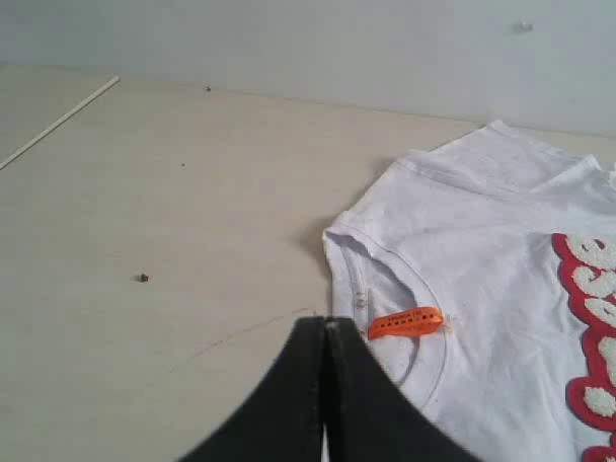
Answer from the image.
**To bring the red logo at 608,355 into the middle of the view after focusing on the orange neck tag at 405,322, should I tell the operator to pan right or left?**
Right.

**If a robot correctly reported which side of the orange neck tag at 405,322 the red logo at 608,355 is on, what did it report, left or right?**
Right.

